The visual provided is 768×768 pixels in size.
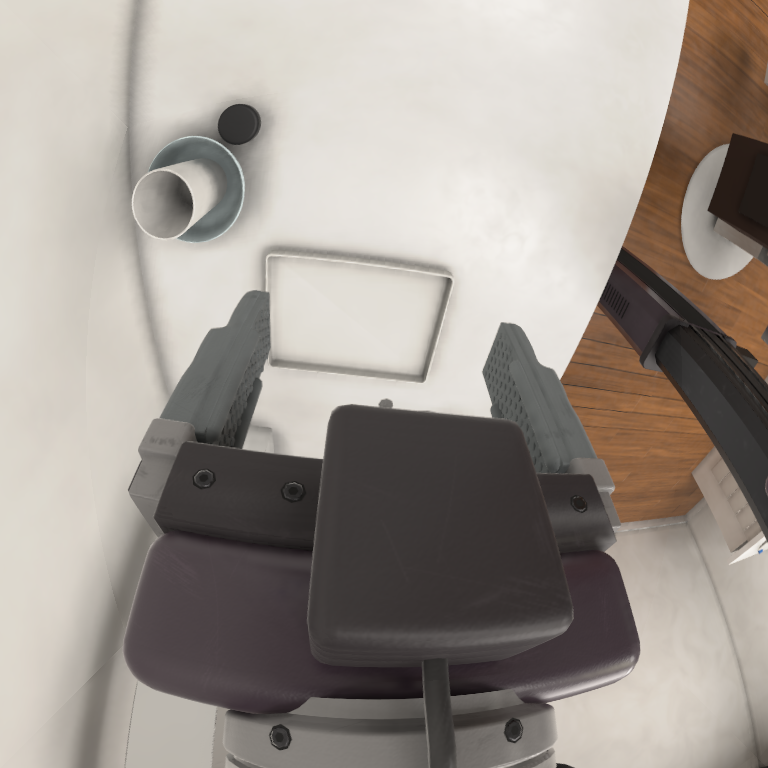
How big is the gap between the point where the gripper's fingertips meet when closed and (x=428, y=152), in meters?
0.331

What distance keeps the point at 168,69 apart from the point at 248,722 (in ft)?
1.766

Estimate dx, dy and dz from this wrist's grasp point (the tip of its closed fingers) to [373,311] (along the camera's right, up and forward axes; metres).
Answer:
(-0.014, 0.078, 0.354)

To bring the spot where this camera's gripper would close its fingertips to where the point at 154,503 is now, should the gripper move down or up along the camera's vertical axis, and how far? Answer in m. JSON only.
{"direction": "down", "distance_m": 0.048}

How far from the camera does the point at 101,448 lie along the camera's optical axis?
1.307 feet

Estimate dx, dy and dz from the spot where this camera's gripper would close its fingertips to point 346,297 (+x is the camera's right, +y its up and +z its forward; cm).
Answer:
(-5.0, 9.4, 33.9)

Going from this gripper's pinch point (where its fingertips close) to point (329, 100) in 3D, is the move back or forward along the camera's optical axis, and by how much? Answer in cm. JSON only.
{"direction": "forward", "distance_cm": 17.7}

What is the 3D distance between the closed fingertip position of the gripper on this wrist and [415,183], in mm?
326

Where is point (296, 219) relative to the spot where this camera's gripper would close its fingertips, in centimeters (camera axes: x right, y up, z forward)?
(-10.7, 18.0, 27.0)

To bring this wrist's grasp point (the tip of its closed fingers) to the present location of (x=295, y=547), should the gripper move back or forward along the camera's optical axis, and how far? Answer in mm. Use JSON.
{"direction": "back", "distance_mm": 96}

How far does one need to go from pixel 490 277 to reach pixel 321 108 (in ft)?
0.990

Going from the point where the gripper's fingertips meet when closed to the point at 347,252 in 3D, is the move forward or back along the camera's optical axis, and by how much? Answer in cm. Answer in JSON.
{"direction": "forward", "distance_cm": 30.1}

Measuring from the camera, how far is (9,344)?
8.78 inches

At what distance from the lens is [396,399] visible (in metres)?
0.620

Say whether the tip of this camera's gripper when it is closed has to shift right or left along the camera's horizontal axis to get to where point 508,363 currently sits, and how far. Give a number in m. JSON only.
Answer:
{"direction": "right", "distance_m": 0.048}

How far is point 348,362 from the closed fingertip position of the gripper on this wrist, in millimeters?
413

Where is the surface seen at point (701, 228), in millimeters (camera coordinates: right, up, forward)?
(1433, 702, 1185)

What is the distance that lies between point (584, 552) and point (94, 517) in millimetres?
540

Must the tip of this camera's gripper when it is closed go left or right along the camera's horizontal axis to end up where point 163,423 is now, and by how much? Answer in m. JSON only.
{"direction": "left", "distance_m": 0.055}

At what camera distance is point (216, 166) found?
1.171 feet
